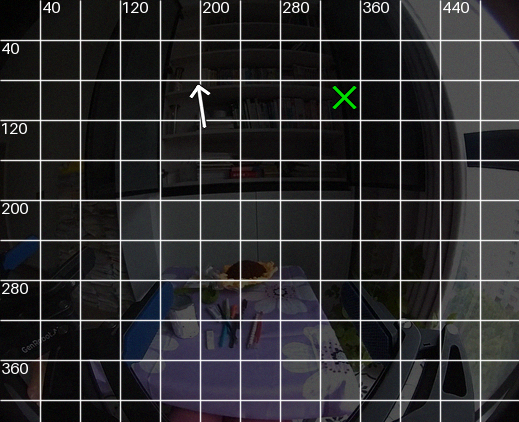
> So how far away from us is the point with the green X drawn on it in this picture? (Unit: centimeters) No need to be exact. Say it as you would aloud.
ninety centimetres
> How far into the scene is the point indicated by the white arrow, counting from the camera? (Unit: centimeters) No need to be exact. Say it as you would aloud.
ninety-three centimetres
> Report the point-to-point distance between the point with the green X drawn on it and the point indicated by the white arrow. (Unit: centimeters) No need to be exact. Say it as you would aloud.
eighty-five centimetres
